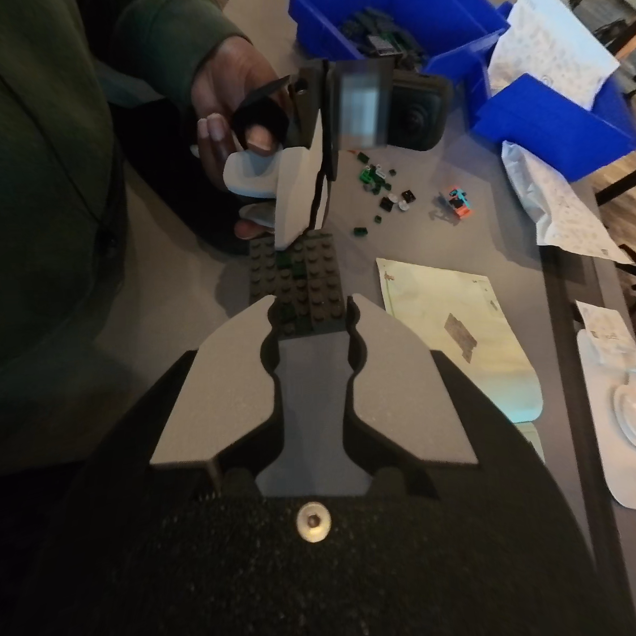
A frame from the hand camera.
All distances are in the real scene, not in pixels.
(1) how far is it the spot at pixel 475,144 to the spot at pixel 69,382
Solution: ~652 millimeters
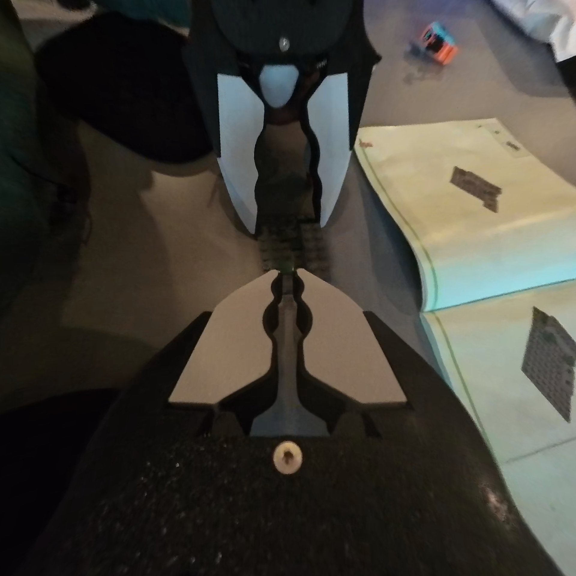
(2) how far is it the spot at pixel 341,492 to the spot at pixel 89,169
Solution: ~267 millimeters
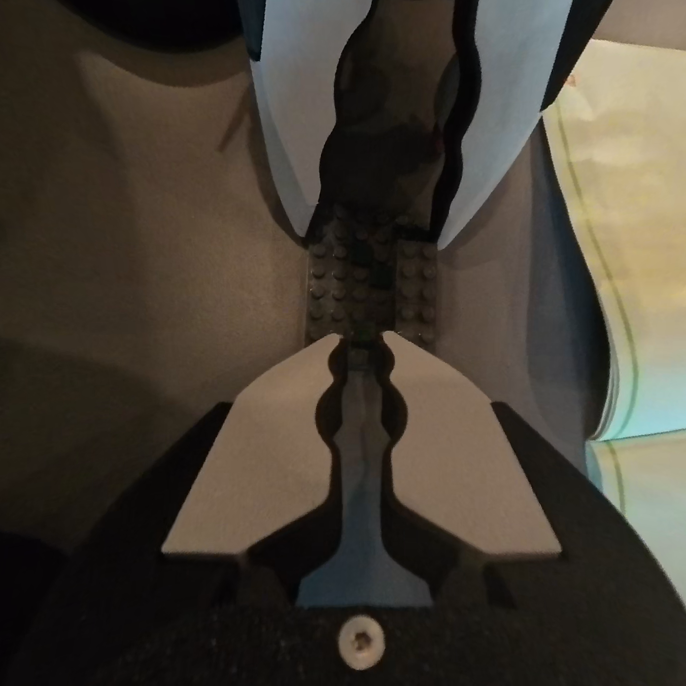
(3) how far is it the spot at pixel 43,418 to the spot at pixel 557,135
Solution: ~234 millimeters
